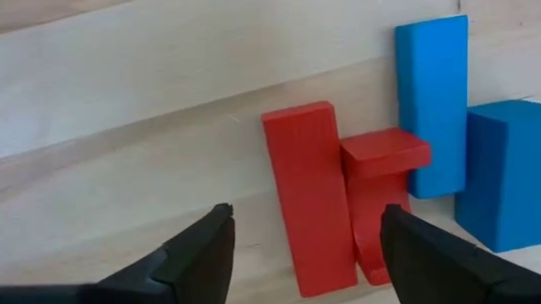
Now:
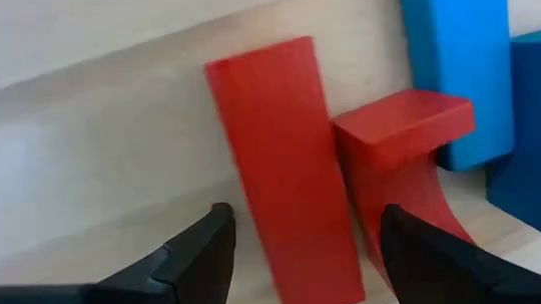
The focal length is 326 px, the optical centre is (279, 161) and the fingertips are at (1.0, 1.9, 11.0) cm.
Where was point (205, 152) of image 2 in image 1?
[254, 172]
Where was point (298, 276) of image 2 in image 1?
[312, 262]
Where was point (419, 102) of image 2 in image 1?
[396, 139]
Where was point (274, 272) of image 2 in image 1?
[293, 259]
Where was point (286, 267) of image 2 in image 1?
[304, 255]
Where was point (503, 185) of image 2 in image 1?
[463, 211]
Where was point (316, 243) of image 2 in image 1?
[325, 240]
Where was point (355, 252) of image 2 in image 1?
[352, 248]
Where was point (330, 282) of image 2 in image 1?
[334, 268]
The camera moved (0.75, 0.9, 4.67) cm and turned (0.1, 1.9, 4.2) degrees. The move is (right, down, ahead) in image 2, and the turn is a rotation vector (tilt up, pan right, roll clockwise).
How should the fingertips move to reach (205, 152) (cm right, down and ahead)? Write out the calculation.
Same point in image 1: (254, 172)
Lens distortion: small
Corrected for the turn = (254, 172) rotated by (-0.1, -1.9, -4.2) degrees = (244, 175)
Disparity in x = 244 - 205 = 39 px
Pixels from centre = 244 - 279 = -35 px
Depth = (focal length * move right - pixels from centre * move ahead) / disparity = (326 * 0.75 - (-35) * 4.67) / 39 = (244.5 - (-163.45)) / 39 = 407.95 / 39 = 10.5 cm
Right of the camera = (x - centre x) * depth / focal length = (205 - 279) * 10.5 / 326 = -2.4 cm
Down from the camera = (y - centre y) * depth / focal length = (152 - 161) * 10.5 / 326 = -0.3 cm
From the fingertips = (right, down, depth) - fingertips = (-2.4, -0.3, 10.5) - (1.0, 1.9, 11.0) = (-3.4, -2.2, -0.5) cm
Between the fingers? no
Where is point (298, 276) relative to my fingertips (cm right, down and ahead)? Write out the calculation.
Same point in image 1: (312, 262)
Lens distortion: small
Corrected for the turn = (312, 262) rotated by (-0.1, -1.9, -4.2) degrees = (308, 260)
Disparity in y = 260 - 276 = -16 px
Pixels from centre = 260 - 161 = 99 px
Depth = (focal length * move down - pixels from centre * move ahead) / disparity = (326 * 0.9 - 99 * 4.67) / (-16) = (293.4 - 462.33) / (-16) = -168.93 / (-16) = 10.6 cm
Right of the camera = (x - centre x) * depth / focal length = (298 - 279) * 10.6 / 326 = 0.6 cm
Down from the camera = (y - centre y) * depth / focal length = (276 - 161) * 10.6 / 326 = 3.7 cm
From the fingertips = (right, down, depth) - fingertips = (0.6, 3.7, 10.6) - (1.0, 1.9, 11.0) = (-0.4, 1.8, -0.4) cm
Between the fingers? maybe
